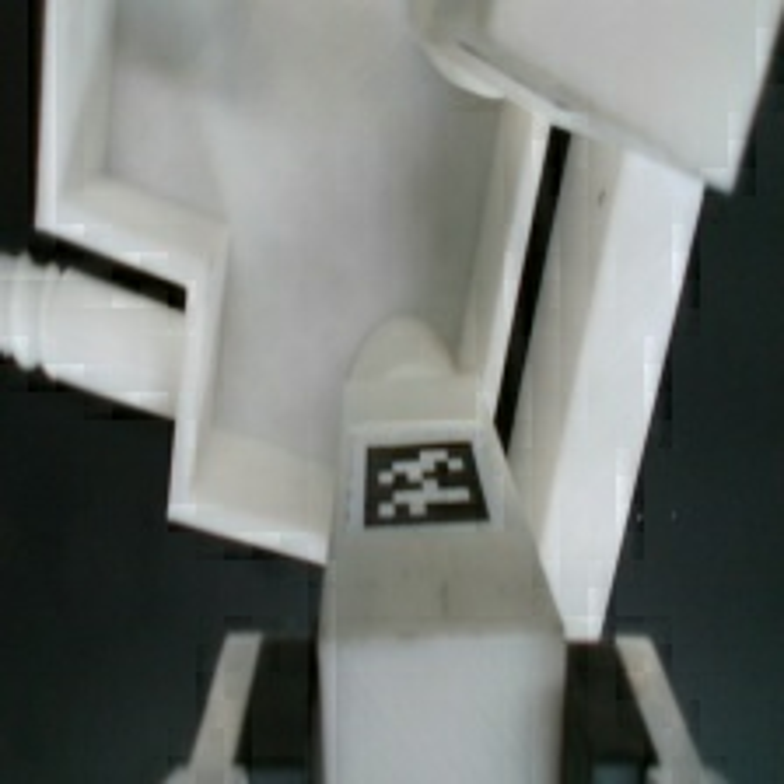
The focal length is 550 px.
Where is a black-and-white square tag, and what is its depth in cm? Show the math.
Position in the image: (411, 484)
Edge pixels: (364, 486), (476, 482)
Apparent size = √((476 - 364)² + (486 - 482)²) = 112 px
Real size ≈ 1.7 cm
Depth = focal length · real size / apparent size = 550 · 1.7 / 112 = 8.3 cm
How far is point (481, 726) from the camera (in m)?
0.068
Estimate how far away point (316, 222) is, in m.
0.146
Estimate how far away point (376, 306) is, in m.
0.152
